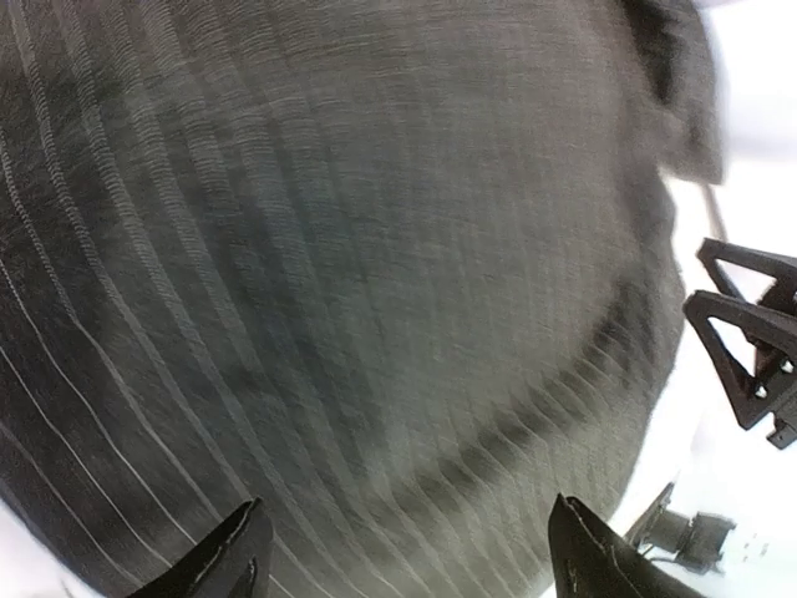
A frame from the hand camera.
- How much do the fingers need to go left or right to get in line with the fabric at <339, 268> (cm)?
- 2.2 centimeters left
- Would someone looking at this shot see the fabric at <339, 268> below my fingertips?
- no
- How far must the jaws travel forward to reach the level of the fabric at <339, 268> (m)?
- 0.059 meters
